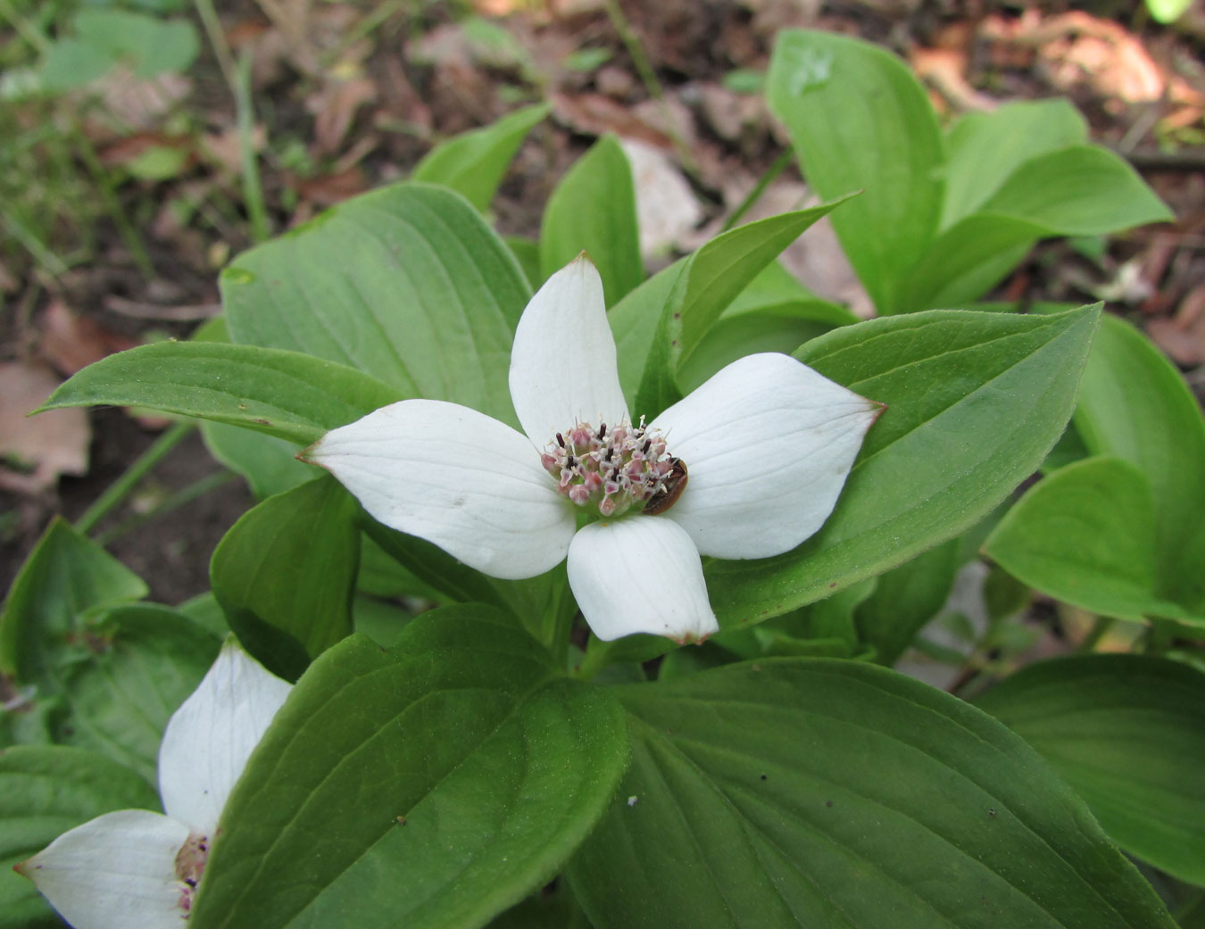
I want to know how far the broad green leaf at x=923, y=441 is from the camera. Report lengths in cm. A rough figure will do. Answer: The estimated depth of the broad green leaf at x=923, y=441 from the camera is 6 cm.
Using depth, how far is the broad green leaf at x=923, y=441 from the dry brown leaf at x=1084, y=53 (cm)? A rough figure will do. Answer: The straight-line distance between the broad green leaf at x=923, y=441 and the dry brown leaf at x=1084, y=53 is 15 cm.
